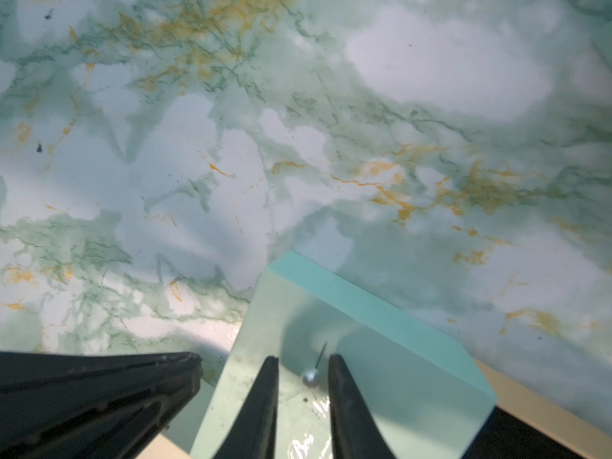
From where the camera stands, is the spot at pixel (407, 292) or the spot at pixel (27, 235) closer? The spot at pixel (407, 292)
From the camera, how far is the spot at pixel (545, 139)? A rough figure will do. Around 11 cm
Camera distance of the spot at pixel (478, 297)? A rough figure will do. Around 12 cm
